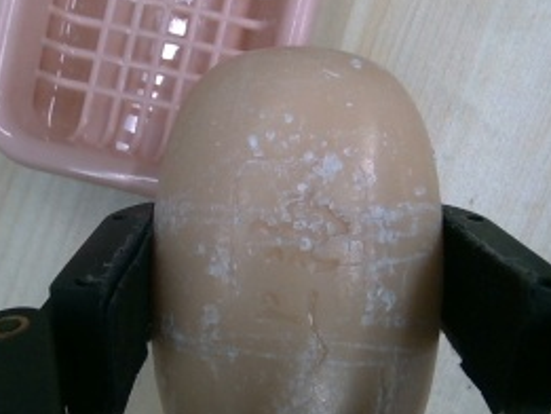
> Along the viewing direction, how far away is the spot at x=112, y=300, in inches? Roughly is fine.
about 3 inches
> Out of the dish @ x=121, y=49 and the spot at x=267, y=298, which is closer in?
the spot at x=267, y=298
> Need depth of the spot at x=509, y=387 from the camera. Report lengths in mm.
about 73 millimetres
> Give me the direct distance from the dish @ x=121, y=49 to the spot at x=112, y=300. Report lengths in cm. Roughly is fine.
about 10 centimetres
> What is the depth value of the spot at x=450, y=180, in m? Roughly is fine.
about 0.15 metres
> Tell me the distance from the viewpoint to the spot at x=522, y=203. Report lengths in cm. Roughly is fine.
about 15 centimetres
